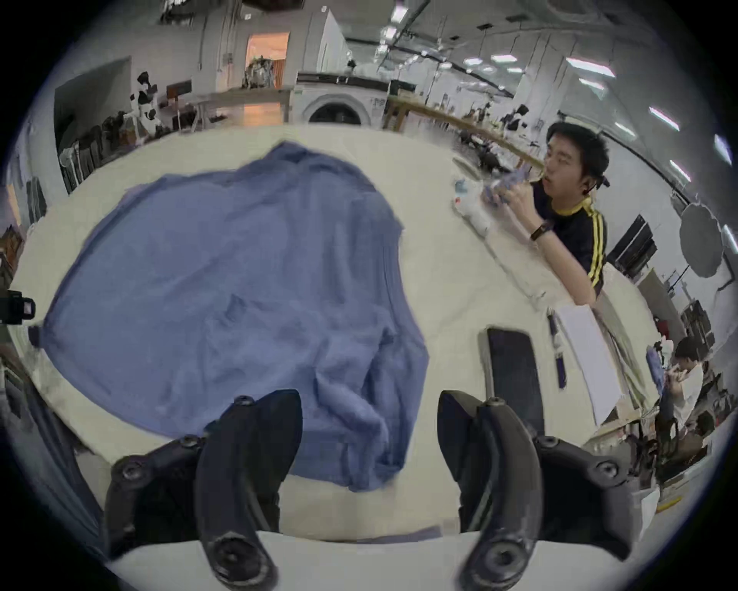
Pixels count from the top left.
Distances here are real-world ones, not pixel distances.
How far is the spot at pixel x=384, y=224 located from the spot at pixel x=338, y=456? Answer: about 28.2 centimeters
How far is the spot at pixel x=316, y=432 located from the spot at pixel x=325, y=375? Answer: about 4.8 centimeters
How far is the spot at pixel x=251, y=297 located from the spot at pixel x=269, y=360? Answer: about 7.7 centimeters
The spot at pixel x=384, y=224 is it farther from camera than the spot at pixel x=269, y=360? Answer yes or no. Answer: yes
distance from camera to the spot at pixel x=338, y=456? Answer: about 14.0 centimeters
